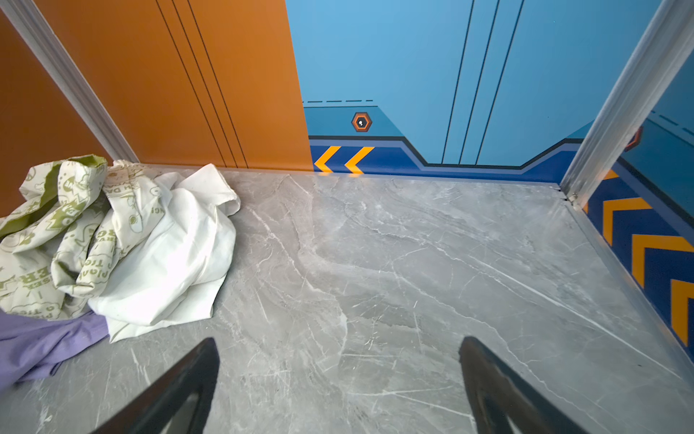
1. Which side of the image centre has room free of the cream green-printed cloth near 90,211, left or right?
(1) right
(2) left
1
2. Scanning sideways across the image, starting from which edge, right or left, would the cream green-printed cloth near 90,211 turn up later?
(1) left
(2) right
2
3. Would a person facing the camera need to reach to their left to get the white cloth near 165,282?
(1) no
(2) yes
1
